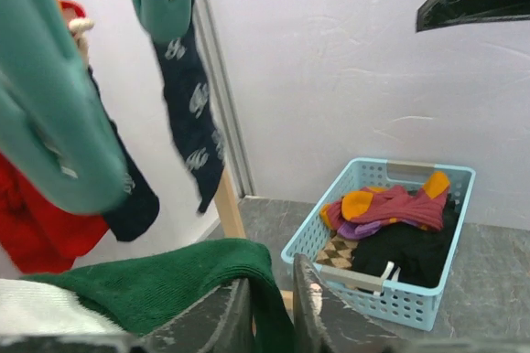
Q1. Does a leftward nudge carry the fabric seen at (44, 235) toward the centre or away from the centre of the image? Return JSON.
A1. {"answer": "away from the centre"}

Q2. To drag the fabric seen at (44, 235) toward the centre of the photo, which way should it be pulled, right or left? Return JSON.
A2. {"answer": "right"}

